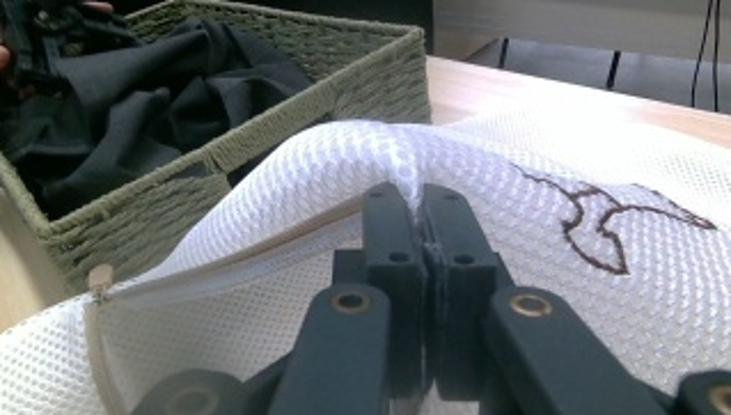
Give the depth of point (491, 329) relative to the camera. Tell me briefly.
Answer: The estimated depth of point (491, 329) from the camera is 2.8 inches.
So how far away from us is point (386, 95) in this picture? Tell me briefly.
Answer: Point (386, 95) appears at a camera distance of 13.4 inches.
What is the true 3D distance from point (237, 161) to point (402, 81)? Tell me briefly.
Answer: Going straight from point (237, 161) to point (402, 81) covers 5.4 inches.
